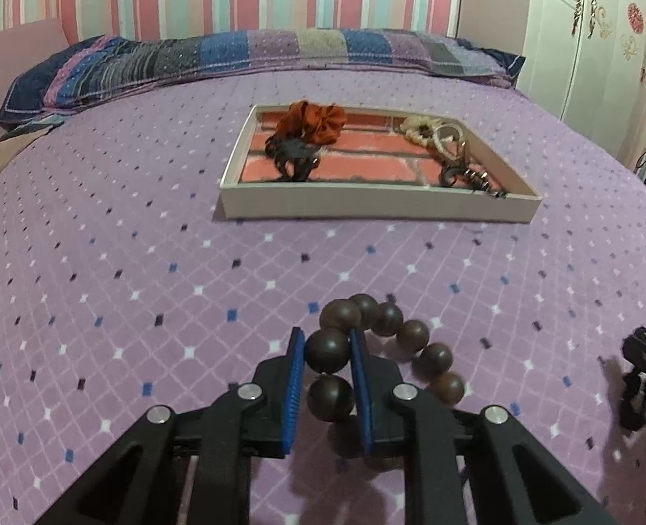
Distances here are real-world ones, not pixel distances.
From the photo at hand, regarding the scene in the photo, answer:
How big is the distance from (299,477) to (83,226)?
0.320m

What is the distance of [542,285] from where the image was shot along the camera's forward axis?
0.215 metres

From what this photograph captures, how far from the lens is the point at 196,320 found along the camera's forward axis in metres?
0.184

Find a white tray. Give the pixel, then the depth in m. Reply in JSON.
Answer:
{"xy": [373, 202], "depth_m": 0.257}

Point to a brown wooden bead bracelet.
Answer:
[413, 334]

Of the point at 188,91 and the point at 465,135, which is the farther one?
the point at 188,91

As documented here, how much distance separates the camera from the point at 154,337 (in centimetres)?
17.1

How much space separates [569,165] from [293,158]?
547mm

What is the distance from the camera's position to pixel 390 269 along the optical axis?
8.87 inches

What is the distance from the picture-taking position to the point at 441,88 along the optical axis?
29.20 inches

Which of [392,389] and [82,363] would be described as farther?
[82,363]

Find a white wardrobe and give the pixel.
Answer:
(584, 23)

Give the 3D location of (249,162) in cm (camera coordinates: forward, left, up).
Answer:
(33.5, 8.7, 11.7)

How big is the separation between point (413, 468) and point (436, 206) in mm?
250

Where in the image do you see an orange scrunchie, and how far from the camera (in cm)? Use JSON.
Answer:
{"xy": [313, 123], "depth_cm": 35.2}

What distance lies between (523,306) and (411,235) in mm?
115

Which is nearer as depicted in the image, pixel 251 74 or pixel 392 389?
pixel 392 389

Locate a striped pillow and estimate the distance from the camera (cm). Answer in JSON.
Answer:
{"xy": [252, 57], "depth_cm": 78.1}

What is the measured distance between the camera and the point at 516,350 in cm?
16.8

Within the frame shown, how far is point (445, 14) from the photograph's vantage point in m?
1.185

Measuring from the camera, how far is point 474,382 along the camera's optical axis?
0.508ft

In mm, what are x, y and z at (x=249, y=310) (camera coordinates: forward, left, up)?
(193, 48, -31)
